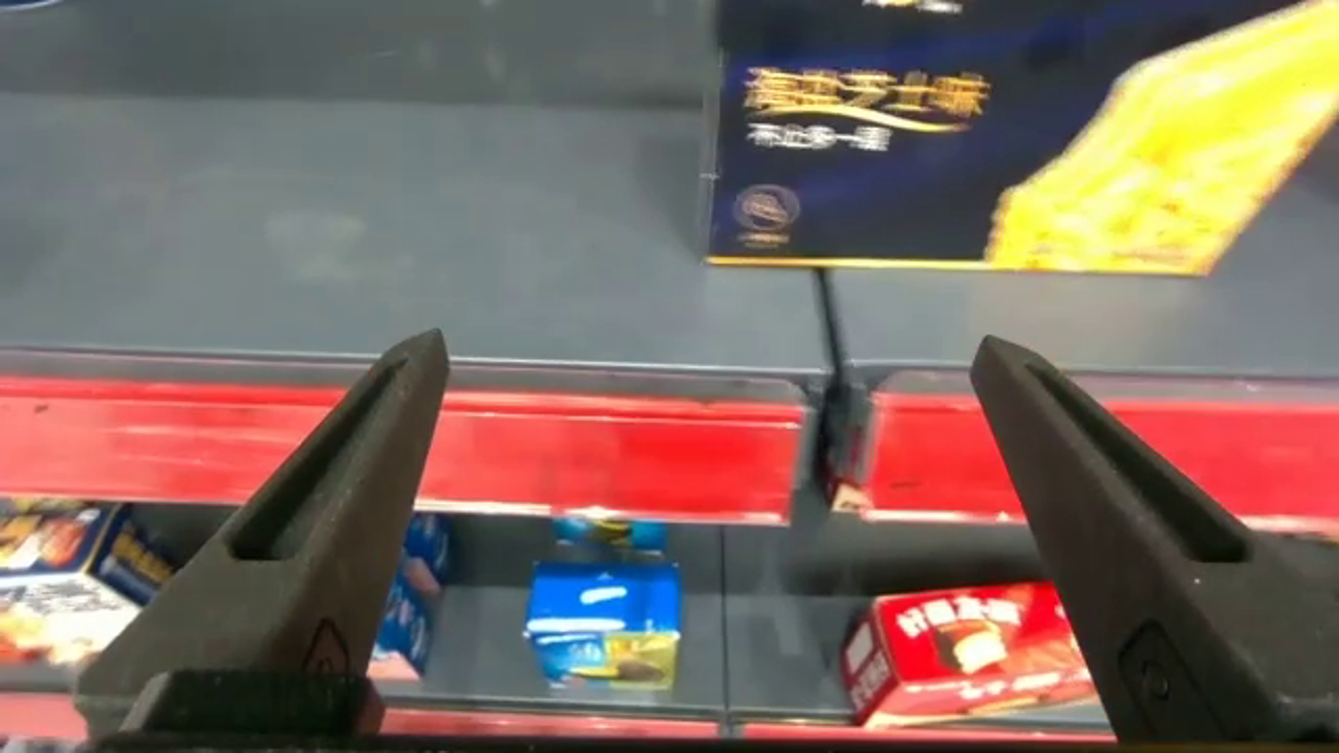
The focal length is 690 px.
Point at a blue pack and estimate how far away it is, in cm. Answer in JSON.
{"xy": [601, 620], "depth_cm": 43.3}
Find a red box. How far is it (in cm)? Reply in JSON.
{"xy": [965, 651], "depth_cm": 44.3}
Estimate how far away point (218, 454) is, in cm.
20.8
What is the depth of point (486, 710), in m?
0.518
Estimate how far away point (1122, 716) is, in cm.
8.3
